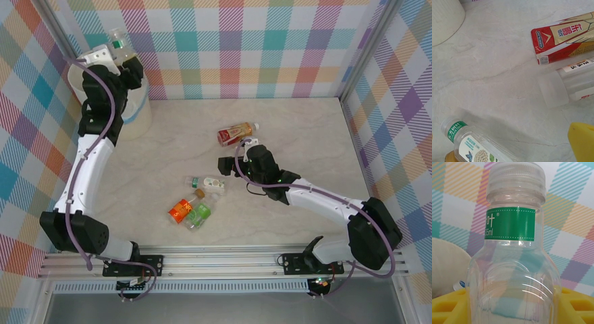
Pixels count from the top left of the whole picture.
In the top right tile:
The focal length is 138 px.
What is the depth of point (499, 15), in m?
0.446
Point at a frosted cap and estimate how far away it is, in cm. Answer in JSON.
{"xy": [554, 89], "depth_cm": 20.8}
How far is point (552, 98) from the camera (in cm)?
21.0
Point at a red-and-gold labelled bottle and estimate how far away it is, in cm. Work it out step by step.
Pixel: (568, 36)
Edges: (569, 18), (579, 54)
Apparent size = sqrt((579 - 569)**2 + (54 - 18)**2) = 37 px
Real size ~ 6.7 cm
Depth = focal length * real size / apparent size = 138 * 6.7 / 37 = 25.0 cm
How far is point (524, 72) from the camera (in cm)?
30.3
